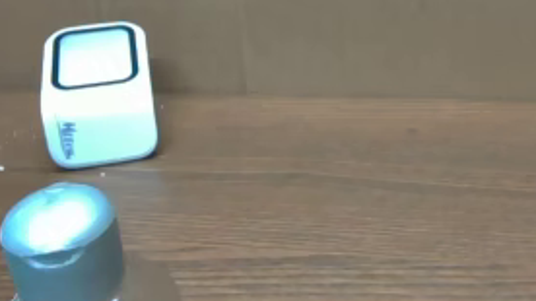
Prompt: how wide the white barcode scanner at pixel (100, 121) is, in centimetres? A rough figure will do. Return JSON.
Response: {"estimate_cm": 9}

